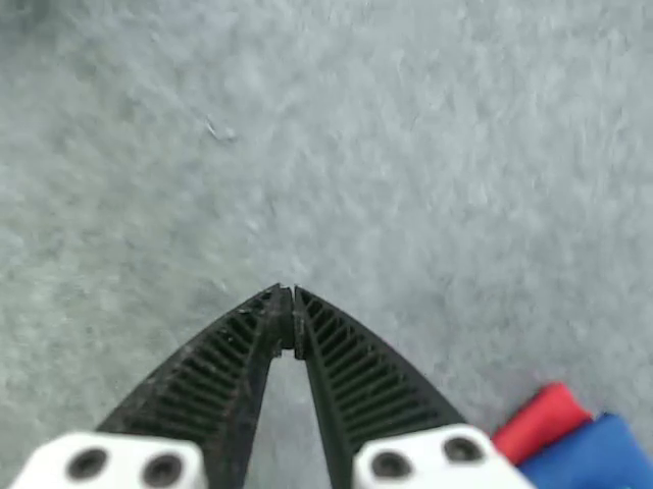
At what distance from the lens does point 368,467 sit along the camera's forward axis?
7.3cm

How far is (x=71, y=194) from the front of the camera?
0.215 m

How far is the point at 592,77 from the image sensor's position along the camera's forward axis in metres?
0.240

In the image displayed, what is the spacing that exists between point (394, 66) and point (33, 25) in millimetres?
163

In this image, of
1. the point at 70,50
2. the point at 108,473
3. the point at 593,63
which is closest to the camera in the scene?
the point at 108,473

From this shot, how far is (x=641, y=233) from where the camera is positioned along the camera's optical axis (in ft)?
0.849

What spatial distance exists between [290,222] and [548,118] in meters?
0.144

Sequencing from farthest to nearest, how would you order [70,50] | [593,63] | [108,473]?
[593,63], [70,50], [108,473]

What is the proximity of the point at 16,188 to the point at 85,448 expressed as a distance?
0.588 ft

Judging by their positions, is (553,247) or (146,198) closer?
(146,198)

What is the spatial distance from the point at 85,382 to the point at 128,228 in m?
0.080

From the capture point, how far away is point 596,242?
256 mm

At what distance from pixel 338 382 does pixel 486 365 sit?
18.9cm

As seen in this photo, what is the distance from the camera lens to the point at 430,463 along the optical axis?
73 mm

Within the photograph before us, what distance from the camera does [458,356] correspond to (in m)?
0.255

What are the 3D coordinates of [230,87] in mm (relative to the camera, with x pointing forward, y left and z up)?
(217, 42, 71)

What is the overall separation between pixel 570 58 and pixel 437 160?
8.6 centimetres

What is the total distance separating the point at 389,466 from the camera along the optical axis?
76 mm

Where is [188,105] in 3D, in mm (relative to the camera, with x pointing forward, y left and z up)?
(216, 61, 62)

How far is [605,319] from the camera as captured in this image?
0.264 m

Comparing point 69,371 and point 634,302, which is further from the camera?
point 634,302

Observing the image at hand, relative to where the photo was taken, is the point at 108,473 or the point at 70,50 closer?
the point at 108,473

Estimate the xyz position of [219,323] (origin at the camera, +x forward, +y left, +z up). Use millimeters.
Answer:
(113, 25, -21)
